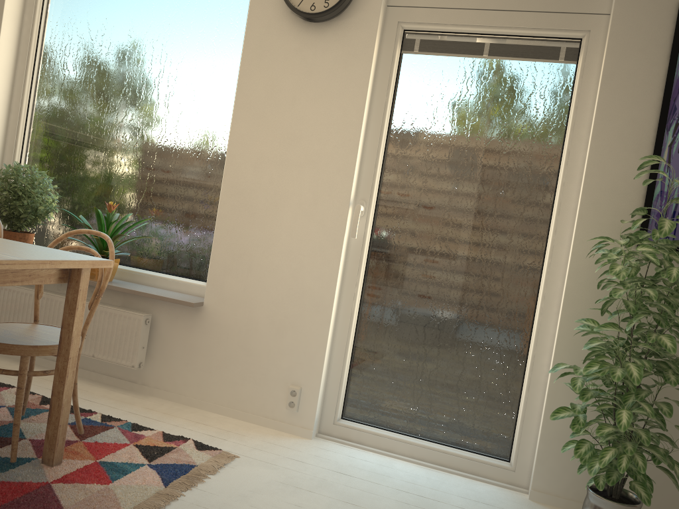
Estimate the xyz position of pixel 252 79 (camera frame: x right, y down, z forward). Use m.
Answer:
(-0.43, -0.84, 2.89)

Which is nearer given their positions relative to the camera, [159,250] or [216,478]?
[216,478]

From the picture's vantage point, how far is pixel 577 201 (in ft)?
8.25

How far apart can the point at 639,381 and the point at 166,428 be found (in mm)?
1913

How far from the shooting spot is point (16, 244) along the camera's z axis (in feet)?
6.85

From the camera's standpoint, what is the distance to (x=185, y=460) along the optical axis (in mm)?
2277

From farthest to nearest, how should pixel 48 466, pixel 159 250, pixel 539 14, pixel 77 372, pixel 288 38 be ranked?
pixel 159 250 → pixel 288 38 → pixel 539 14 → pixel 77 372 → pixel 48 466

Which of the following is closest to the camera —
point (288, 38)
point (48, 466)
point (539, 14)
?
point (48, 466)

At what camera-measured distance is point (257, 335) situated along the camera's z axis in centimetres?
285

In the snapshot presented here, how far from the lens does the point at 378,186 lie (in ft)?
9.20

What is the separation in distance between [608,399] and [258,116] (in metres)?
1.96

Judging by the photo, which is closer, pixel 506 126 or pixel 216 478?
pixel 216 478

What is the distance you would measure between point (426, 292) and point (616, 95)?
115cm

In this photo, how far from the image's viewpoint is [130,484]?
2028 millimetres

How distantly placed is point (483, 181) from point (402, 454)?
1.31 meters

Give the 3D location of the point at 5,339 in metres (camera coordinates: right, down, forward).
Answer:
(-1.18, 0.32, 2.08)

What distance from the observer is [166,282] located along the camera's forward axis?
3.17 meters

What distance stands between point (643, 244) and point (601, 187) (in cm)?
52

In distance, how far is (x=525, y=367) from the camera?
2593mm

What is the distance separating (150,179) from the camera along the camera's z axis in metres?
3.25

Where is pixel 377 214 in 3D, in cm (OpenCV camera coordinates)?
(18, -17, 281)

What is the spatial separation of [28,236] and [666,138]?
3.17 m

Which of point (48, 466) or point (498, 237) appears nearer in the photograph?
point (48, 466)
